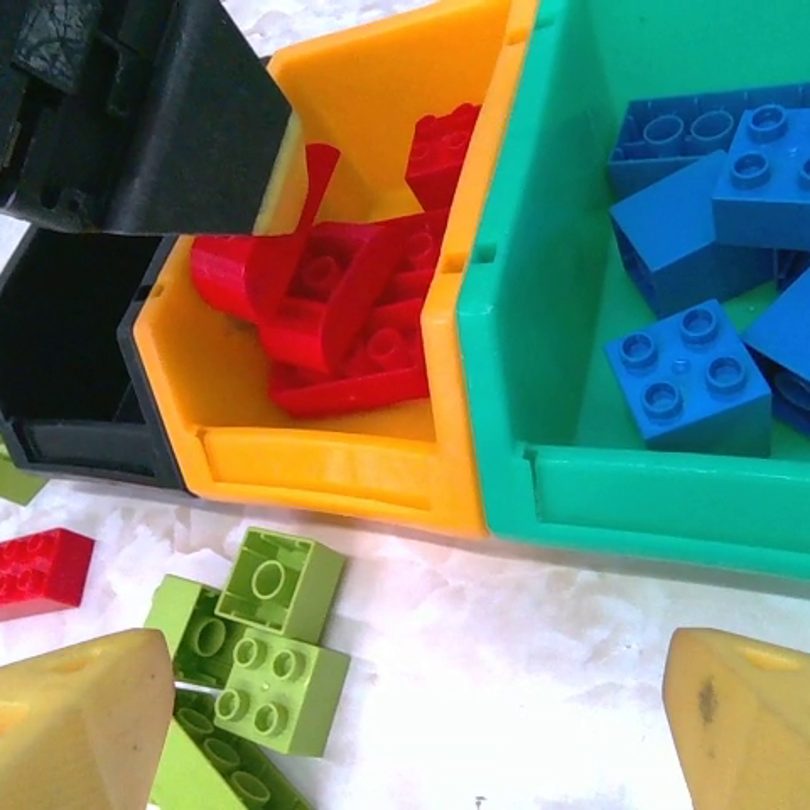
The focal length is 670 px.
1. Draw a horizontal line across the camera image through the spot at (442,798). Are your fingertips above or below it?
Above
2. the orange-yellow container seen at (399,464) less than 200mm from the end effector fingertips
Yes
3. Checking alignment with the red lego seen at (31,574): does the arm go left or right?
left
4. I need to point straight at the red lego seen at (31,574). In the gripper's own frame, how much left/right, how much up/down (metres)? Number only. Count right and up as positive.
[-0.164, -0.112]
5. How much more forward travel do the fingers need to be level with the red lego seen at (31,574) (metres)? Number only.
0.155
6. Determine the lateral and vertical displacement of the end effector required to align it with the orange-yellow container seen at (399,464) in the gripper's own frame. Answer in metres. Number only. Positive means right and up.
[-0.005, -0.026]
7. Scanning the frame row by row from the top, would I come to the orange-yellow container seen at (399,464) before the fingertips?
Yes
